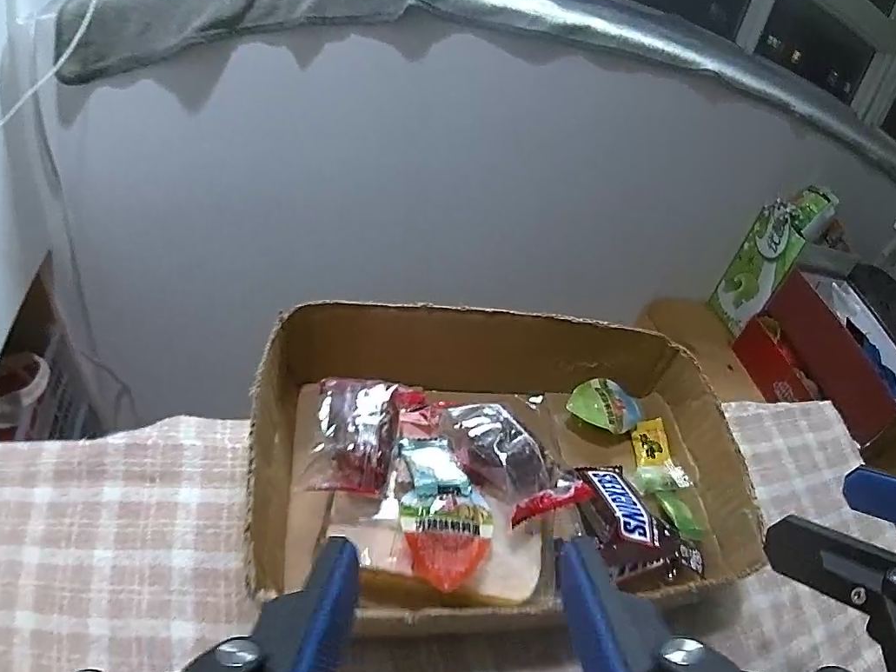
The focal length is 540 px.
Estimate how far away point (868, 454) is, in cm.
68.2
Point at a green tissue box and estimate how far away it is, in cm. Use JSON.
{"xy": [771, 260], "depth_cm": 78.0}
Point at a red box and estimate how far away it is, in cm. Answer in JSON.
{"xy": [827, 355], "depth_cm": 69.7}
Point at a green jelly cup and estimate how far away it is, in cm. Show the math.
Pixel: (606, 403)
Opposite edges: (576, 387), (634, 429)
Span in pixels = sqrt((634 - 576)^2 + (429 - 387)^2) = 72 px
True span ≈ 4.7 cm
Distance from the camera = focal length * true span / span in pixels = 540 * 4.7 / 72 = 35.2 cm
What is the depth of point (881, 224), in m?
0.844
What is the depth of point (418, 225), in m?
0.683
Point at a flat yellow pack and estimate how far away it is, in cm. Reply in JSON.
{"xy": [506, 574], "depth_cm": 23.7}
